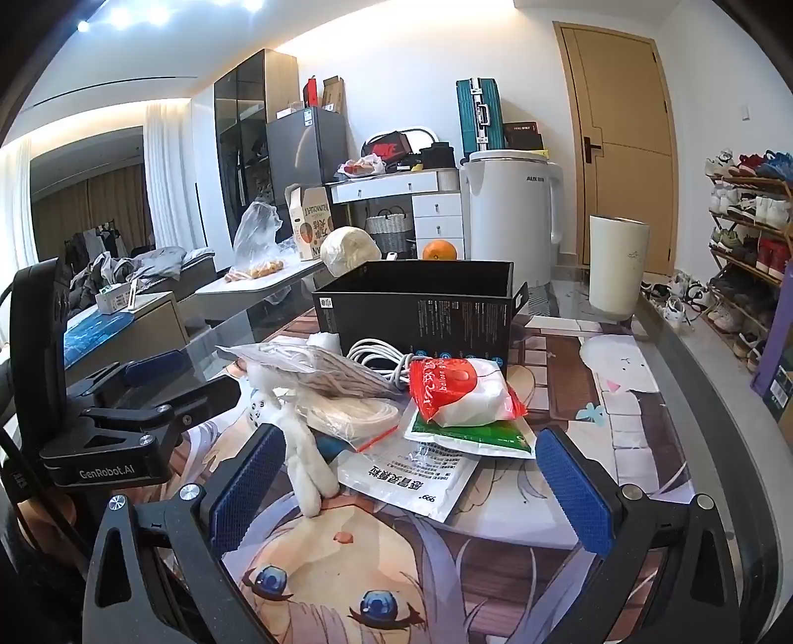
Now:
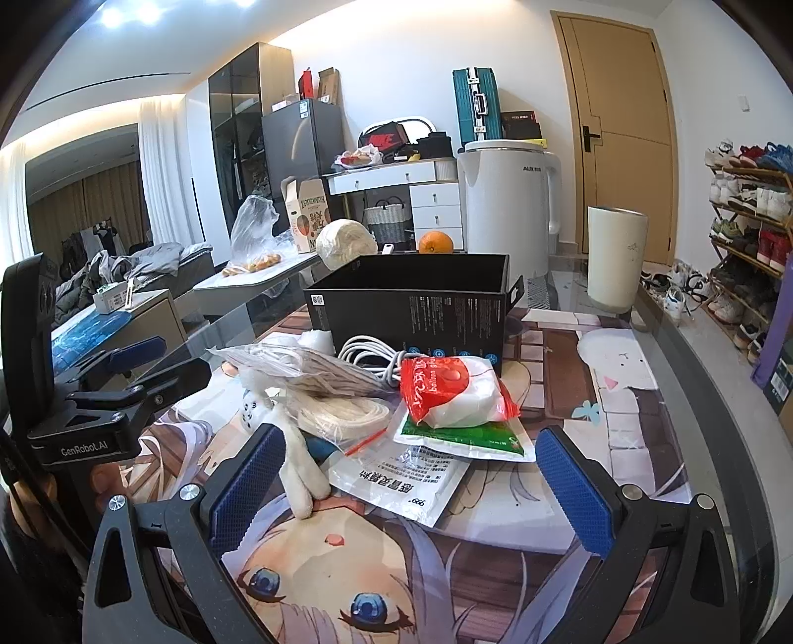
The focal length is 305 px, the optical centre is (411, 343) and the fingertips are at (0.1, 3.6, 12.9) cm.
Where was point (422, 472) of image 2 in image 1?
[432, 470]
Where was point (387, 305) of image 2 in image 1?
[395, 308]
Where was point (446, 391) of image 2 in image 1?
[456, 391]
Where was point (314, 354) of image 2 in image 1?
[326, 354]
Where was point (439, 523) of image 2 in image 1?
[449, 520]
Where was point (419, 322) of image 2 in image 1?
[427, 325]
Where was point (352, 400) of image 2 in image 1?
[361, 400]
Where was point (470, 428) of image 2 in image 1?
[478, 427]
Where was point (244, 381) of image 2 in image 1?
[253, 380]
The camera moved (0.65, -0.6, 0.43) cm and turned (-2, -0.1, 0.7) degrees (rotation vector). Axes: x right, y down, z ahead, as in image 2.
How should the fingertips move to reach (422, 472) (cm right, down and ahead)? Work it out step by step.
Match in image 1: (432, 470)
Lens distortion: small
Without the rotation = (432, 470) rotated by (2, 0.1, -0.7) degrees = (434, 457)
Shift in y = 457 - 472 = -15 px
Pixels from centre = 457 - 343 = 114 px
Depth = (focal length * move down - pixels from centre * move ahead) / shift = (305 * (-0.6) - 114 * 0.43) / (-15) = (-183 - 49.02) / (-15) = -232.02 / (-15) = 15.5 cm
Right of the camera: about 0.6 cm
Down from the camera: about 7.0 cm
Offset = (right, down, depth) - fingertips = (0.6, 7.0, 15.5) - (0.1, 3.6, 12.9) = (0.5, 3.4, 2.6) cm
If I closed now, would that point be between the fingertips? no
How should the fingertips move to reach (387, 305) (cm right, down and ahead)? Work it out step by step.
Match in image 1: (395, 308)
Lens distortion: small
Without the rotation = (395, 308) rotated by (2, 0.1, -0.7) degrees = (395, 297)
Shift in x = 395 - 387 = 8 px, too small to triangulate
Estimated depth: about 24.3 cm
Right of the camera = (x - centre x) * depth / focal length = (387 - 411) * 24.3 / 305 = -1.9 cm
Down from the camera = (y - centre y) * depth / focal length = (305 - 343) * 24.3 / 305 = -3.0 cm
Offset = (right, down, depth) - fingertips = (-1.9, -3.0, 24.3) - (0.1, 3.6, 12.9) = (-2.0, -6.6, 11.4) cm
If I closed now, would that point be between the fingertips? no
